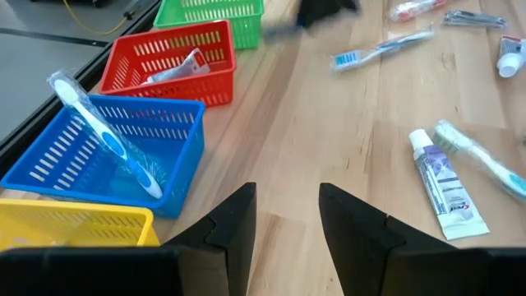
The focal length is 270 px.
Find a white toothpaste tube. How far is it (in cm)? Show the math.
Location: (463, 224)
Endpoints: (410, 135), (468, 236)
Apparent span = sqrt((468 - 410)^2 + (236 - 135)^2) = 116 px
True span: about 10.1 cm
Depth = focal length * true span / apparent span = 270 * 10.1 / 116 = 23.5 cm
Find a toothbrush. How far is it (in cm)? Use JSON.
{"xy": [64, 90], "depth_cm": 26.0}
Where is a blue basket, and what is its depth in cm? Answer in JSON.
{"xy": [71, 172], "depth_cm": 27.7}
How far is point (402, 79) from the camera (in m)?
0.336
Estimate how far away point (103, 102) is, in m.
0.282
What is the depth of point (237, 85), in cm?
35.8
